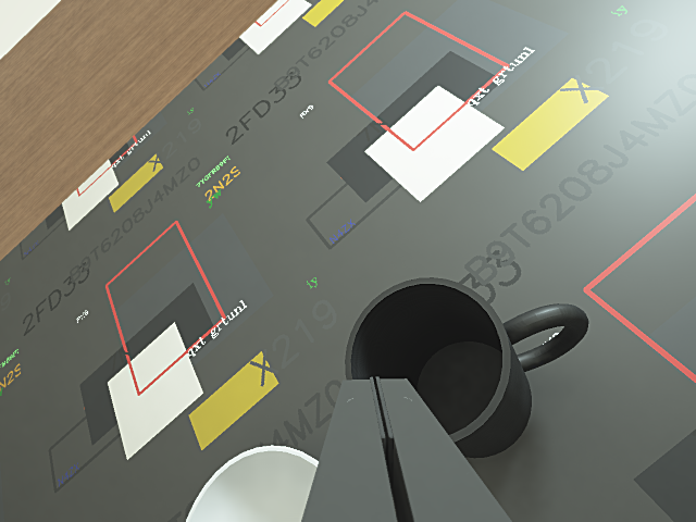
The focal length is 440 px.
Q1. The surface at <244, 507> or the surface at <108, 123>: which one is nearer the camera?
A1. surface at <244, 507>

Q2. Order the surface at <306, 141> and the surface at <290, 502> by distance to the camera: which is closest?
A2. surface at <290, 502>

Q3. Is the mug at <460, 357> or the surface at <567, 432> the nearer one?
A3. surface at <567, 432>

